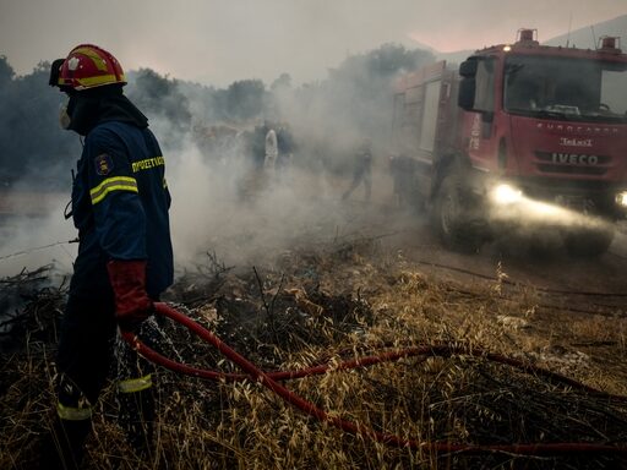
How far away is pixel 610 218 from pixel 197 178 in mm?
8843

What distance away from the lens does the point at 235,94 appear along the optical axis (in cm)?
4611

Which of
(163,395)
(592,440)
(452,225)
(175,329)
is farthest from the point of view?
(452,225)

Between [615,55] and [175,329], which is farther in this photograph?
[615,55]

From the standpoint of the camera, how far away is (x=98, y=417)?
8.87 feet

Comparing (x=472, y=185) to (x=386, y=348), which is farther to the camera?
(x=472, y=185)

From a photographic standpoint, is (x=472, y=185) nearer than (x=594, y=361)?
No

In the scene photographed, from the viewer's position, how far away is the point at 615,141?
6.19 meters

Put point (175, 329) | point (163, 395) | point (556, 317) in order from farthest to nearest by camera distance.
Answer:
point (556, 317), point (175, 329), point (163, 395)

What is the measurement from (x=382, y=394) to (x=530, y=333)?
8.32 feet

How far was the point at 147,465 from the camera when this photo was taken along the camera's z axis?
2138mm

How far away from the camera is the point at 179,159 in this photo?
11.6m

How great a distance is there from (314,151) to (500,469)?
50.9 ft

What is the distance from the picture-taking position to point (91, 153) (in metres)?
2.19

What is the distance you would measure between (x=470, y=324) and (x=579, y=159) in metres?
4.35

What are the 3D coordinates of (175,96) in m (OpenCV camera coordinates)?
(-5.36, -5.43, 17.82)

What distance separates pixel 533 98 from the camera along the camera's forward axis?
6.36 m

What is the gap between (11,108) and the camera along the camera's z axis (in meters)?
13.4

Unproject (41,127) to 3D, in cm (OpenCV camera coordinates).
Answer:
(-779, -307, 1325)

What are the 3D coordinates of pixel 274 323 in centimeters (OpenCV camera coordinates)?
(-31, 72, 367)

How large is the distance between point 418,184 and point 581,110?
12.9 feet

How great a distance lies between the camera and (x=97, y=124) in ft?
7.83

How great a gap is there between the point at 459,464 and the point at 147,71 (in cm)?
2078
